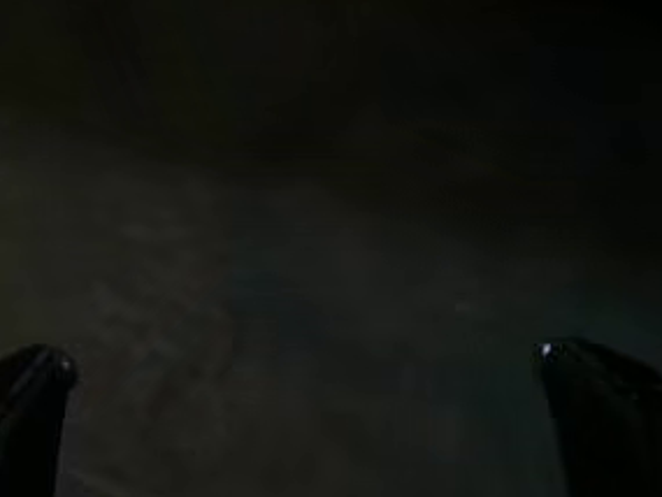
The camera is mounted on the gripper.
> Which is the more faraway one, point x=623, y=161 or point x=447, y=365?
Point x=447, y=365
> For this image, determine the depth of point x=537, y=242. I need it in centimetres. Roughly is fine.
15 cm
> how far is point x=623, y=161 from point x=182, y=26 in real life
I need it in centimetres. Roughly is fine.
7 cm
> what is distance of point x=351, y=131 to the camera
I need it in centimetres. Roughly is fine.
14 cm
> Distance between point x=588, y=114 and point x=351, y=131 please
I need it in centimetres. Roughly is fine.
3 cm
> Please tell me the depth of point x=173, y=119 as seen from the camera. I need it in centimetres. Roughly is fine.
15 cm
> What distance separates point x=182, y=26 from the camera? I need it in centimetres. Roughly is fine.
14 cm
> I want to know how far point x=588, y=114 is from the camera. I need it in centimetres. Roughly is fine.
14 cm
